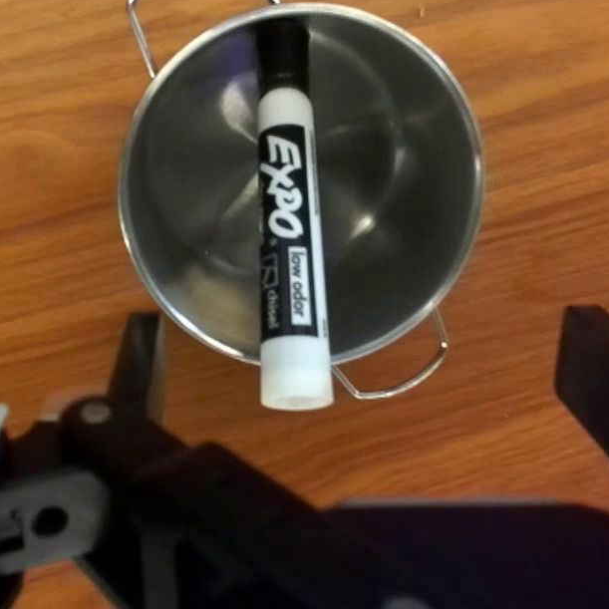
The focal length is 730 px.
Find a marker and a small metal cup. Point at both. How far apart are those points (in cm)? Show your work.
Marker: at (297, 388), depth ≈ 18.0 cm
Small metal cup: at (399, 137), depth ≈ 24.0 cm
Offset in the image plane ≈ 8.1 cm
Depth offset = 24.0 - 18.0 = 6.0 cm
Distance = sqrt(offset in the image plane^2 + depth offset^2) = sqrt(8.1^2 + 6.0^2) = 10.1 cm
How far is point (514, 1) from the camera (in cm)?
24.4
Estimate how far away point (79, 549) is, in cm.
11.3
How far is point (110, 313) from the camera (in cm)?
26.6
